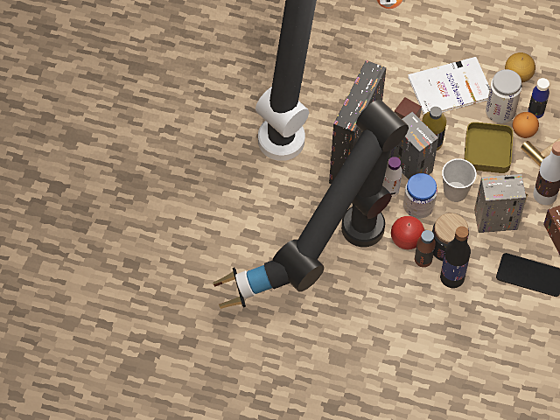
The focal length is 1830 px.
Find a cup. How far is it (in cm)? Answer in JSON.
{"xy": [458, 178], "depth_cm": 456.6}
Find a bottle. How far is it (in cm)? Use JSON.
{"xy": [456, 259], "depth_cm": 431.0}
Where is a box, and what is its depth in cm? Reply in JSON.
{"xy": [416, 148], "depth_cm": 443.5}
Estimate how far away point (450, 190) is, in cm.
449.6
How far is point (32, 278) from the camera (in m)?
4.430
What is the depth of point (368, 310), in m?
4.402
